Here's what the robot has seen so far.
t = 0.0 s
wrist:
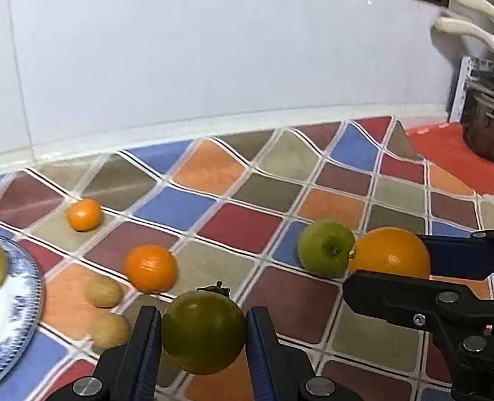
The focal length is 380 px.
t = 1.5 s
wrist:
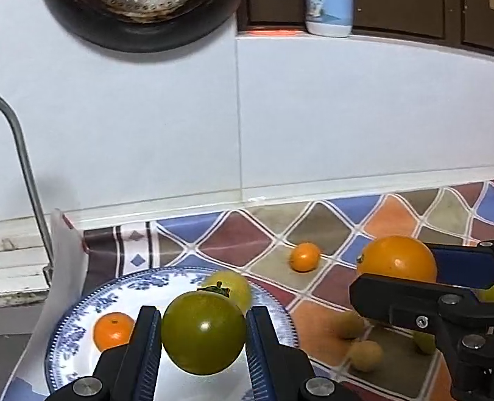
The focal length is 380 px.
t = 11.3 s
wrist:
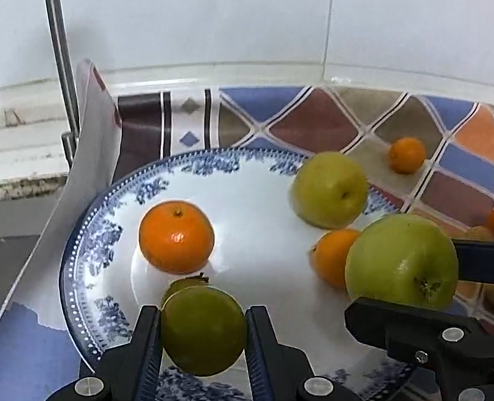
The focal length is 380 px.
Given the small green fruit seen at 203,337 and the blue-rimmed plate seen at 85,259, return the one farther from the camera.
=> The blue-rimmed plate
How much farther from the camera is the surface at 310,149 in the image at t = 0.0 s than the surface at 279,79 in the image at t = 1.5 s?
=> 7.6 cm
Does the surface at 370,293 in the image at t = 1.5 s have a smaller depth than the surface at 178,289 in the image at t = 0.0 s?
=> Yes
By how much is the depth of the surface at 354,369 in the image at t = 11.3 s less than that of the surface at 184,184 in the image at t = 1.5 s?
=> 28.8 cm
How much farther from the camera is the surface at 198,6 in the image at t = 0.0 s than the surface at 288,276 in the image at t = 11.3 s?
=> 17.3 cm
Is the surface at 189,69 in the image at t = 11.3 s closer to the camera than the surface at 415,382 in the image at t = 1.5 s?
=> No
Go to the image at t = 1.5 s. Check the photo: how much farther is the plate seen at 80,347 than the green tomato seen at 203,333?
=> Approx. 18.0 cm
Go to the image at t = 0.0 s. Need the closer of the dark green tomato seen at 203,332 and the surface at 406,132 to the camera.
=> The dark green tomato seen at 203,332
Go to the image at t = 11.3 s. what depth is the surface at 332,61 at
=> Approx. 34.9 cm
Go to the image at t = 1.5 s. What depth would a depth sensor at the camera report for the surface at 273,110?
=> Approx. 43.6 cm
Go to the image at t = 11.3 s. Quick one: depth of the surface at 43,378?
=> Approx. 14.9 cm
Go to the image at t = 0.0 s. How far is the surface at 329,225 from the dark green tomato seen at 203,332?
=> Approx. 21.2 cm
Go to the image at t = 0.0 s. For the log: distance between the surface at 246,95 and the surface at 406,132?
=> Approx. 30.8 cm
